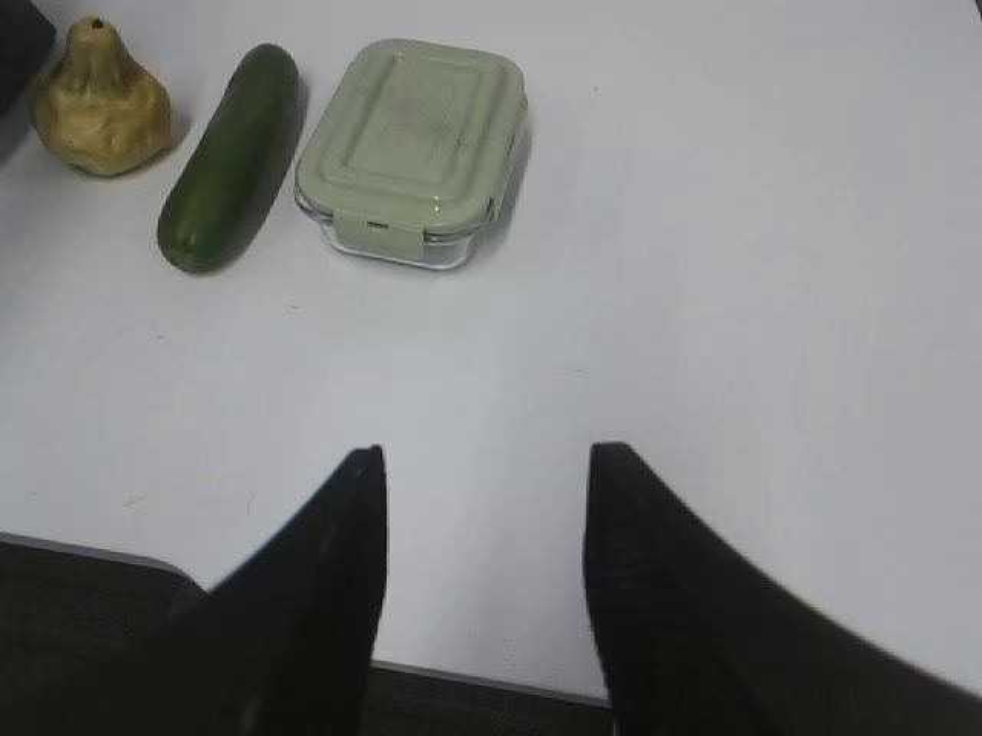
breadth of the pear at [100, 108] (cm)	7
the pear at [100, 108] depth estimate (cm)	41
